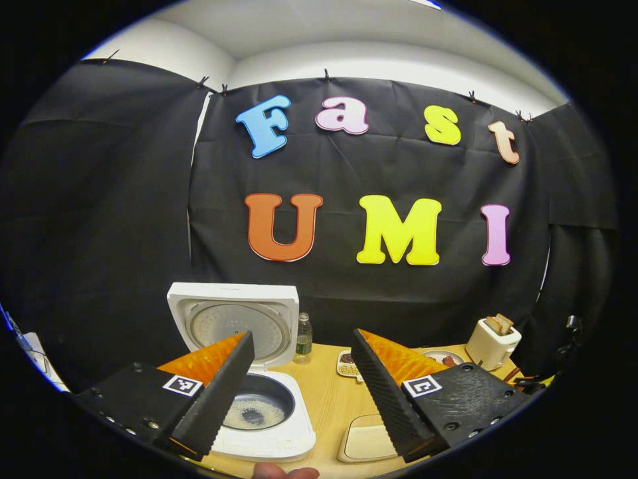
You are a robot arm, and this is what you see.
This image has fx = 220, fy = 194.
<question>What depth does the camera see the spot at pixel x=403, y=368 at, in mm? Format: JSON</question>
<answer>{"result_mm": 84}</answer>
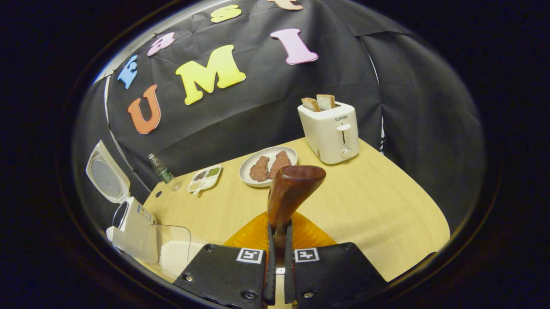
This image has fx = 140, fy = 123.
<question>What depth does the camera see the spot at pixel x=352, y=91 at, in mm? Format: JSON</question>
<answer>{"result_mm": 600}</answer>
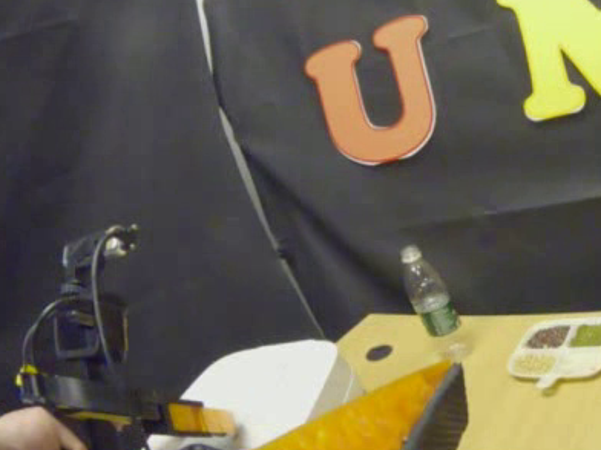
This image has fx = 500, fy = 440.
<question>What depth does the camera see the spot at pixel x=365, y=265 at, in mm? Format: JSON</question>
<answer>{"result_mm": 1124}</answer>
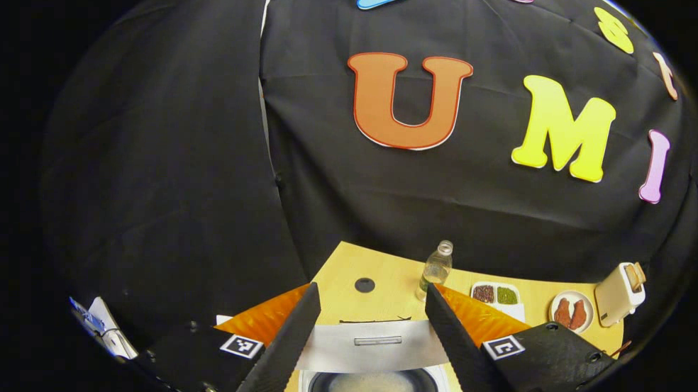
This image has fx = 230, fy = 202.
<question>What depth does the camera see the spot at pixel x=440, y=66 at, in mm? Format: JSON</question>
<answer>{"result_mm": 428}</answer>
